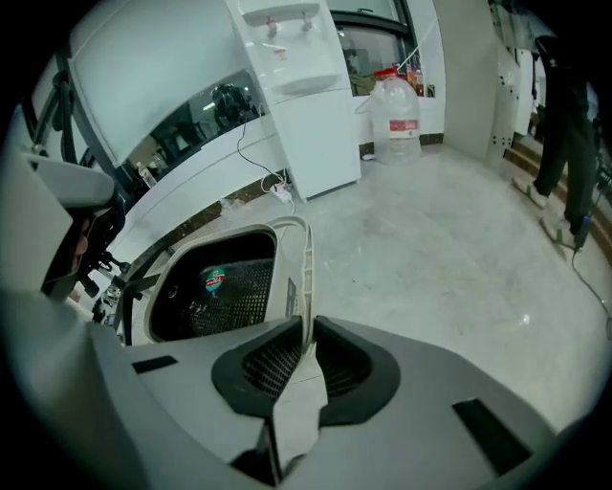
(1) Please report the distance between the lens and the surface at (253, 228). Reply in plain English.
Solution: It's roughly 20.2 cm from the lens.
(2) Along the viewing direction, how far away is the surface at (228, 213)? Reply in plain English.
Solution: I'd say 79.9 cm.
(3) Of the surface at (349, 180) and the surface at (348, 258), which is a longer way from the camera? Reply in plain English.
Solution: The surface at (349, 180) is deeper.
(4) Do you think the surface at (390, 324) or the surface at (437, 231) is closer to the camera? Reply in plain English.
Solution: It's the surface at (390, 324).
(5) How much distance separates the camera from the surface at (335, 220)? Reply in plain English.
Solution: It's 51.6 cm away.
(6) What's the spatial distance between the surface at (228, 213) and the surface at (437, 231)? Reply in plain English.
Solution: Close to 100.9 cm.
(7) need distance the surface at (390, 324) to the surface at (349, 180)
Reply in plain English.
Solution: Looks like 58.6 cm.
